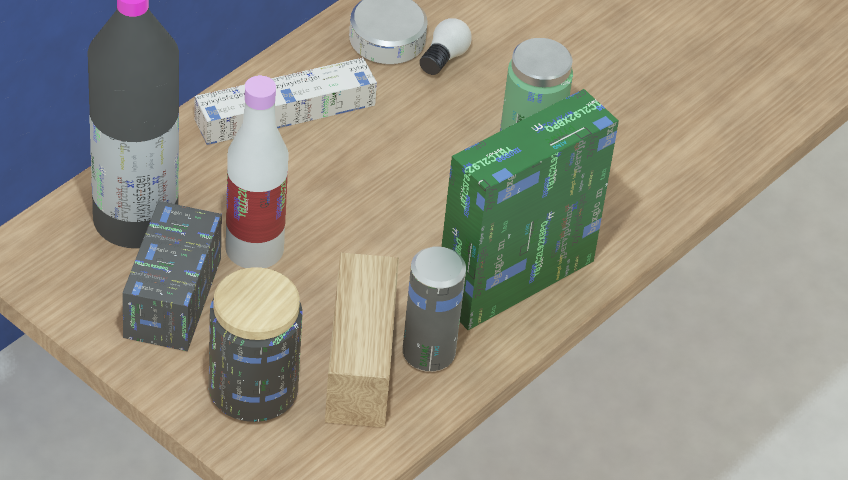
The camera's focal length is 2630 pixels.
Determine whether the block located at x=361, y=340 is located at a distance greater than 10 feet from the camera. No
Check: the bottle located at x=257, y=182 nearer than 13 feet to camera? Yes
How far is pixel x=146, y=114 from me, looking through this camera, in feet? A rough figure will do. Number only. 8
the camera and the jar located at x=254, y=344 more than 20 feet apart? No
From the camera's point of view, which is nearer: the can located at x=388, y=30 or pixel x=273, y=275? pixel x=273, y=275
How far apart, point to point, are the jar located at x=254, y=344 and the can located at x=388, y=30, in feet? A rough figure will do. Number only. 2
